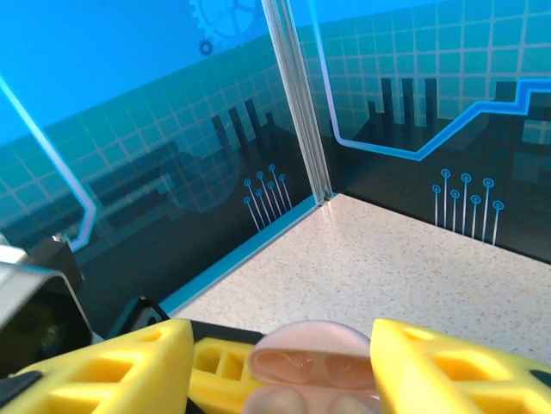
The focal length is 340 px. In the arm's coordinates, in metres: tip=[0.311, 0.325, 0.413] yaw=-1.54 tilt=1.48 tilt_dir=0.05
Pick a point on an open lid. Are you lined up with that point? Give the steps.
Open lid: at (314, 352)
Going straight down, the gripper lands at: (303, 388)
Error right in the picture ≈ 0.007 m
Error up in the picture ≈ 0.004 m
Picture right, in the arm's axes = (cos(yaw), sin(yaw)) = (cos(-1.54), sin(-1.54)) = (0.031, -1.000)
Picture up, in the arm's axes = (-sin(yaw), cos(yaw)) = (1.000, 0.031)
Move = error right × picture right + error up × picture up = 0.007 × (0.031, -1.000) + 0.004 × (1.000, 0.031) = (0.004, -0.007) m
Goal = tip + move = (0.311, 0.325) + (0.004, -0.007) = (0.315, 0.318) m
Distance to move = √(0.004² + (-0.007)²) = 0.008 m
Lined up (within 0.02 m)? 0.008 < 0.02, so yes
